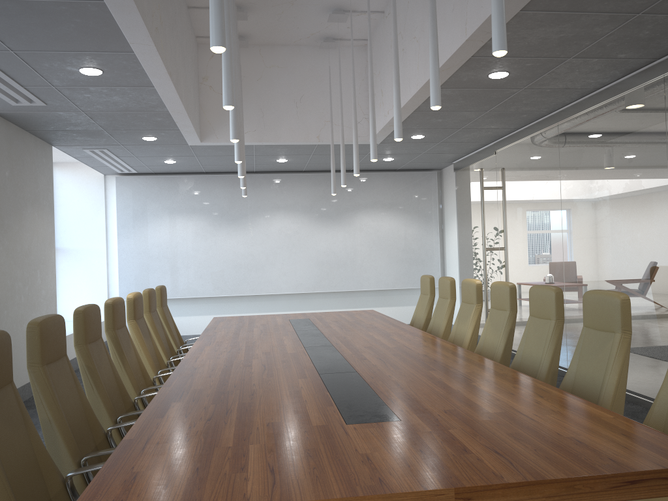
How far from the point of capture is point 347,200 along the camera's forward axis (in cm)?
1209

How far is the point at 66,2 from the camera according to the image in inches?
157

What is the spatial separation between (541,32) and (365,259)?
7.64m

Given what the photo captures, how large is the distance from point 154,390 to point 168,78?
9.77 feet

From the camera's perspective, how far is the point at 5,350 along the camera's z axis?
265cm

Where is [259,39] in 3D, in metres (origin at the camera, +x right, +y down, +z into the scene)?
(-1.12, -3.17, 8.68)

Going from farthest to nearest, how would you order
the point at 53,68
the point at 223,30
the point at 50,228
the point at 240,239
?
the point at 240,239
the point at 50,228
the point at 53,68
the point at 223,30

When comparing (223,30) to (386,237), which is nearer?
(223,30)

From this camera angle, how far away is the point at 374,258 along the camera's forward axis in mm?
12149

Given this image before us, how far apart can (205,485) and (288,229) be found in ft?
32.7

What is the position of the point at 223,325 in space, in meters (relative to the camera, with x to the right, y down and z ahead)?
(-1.35, 0.92, 7.06)

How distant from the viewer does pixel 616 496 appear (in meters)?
2.02

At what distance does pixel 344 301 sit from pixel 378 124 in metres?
4.84

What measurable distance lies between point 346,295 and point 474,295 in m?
6.41

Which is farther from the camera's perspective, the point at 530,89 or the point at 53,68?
the point at 530,89

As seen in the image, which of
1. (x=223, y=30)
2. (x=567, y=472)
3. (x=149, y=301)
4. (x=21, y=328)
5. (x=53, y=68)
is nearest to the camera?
(x=567, y=472)

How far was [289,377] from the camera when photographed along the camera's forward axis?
3846mm

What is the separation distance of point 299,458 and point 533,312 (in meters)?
3.00

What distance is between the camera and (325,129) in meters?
9.03

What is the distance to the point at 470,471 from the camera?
2.08 m

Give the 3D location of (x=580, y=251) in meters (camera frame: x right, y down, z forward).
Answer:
(3.07, 0.01, 7.18)

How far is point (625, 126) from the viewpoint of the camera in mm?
6238

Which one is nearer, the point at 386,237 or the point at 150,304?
the point at 150,304
